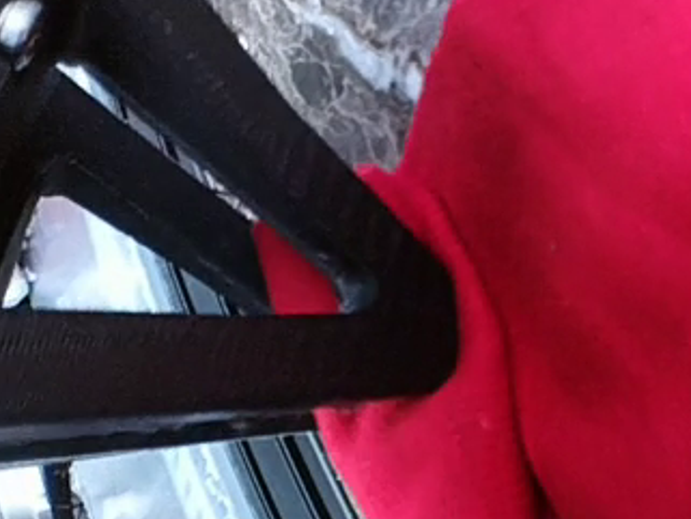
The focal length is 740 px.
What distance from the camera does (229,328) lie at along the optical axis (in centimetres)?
7.4

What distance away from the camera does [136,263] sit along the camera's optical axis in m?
0.25

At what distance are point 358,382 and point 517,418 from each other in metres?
0.02

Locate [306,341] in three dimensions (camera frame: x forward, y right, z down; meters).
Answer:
(0.079, -0.004, 0.009)

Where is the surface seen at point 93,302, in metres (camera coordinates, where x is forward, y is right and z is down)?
(0.347, -0.123, 0.019)

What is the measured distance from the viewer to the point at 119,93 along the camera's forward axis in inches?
3.19

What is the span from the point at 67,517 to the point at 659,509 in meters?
0.93

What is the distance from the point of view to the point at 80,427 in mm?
64

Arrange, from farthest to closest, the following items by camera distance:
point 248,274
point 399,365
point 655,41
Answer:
1. point 248,274
2. point 399,365
3. point 655,41

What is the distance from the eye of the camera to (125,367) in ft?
0.22

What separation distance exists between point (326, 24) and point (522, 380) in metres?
0.07

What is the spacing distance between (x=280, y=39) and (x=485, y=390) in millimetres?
83

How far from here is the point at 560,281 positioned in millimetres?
78

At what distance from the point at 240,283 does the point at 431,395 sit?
36 mm

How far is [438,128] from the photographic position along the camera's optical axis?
9.4 centimetres

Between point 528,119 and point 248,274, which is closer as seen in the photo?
point 528,119

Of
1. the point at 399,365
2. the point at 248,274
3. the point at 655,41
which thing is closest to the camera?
the point at 655,41

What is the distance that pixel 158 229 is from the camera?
0.11m

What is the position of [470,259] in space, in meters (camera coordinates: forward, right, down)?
(0.092, 0.016, 0.000)

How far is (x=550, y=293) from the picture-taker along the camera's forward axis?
3.14 inches

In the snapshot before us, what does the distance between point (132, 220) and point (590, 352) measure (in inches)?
2.69

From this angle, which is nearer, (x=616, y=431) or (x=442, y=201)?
(x=616, y=431)

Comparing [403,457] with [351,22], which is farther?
[351,22]
